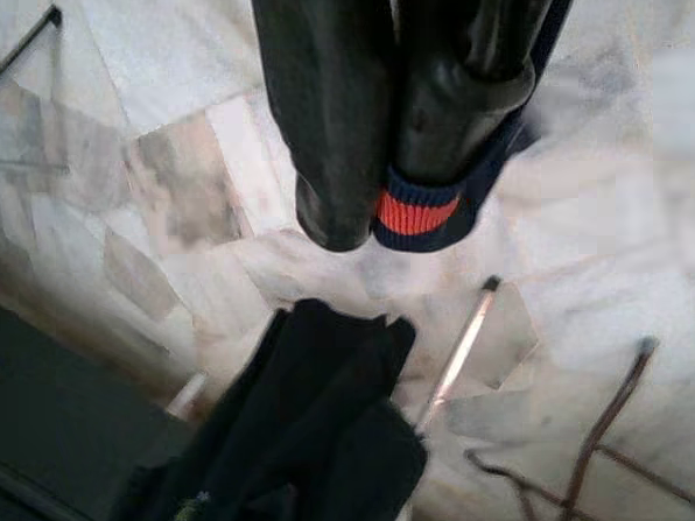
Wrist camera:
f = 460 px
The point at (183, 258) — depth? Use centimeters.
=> approx. 120.7 centimeters
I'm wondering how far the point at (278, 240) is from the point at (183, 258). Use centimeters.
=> approx. 31.4 centimeters
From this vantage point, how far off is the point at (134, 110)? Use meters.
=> approx. 0.985 meters
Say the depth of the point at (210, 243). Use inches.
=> approx. 44.7 inches
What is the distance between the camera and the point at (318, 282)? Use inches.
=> approx. 42.4 inches
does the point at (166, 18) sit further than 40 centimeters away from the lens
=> yes
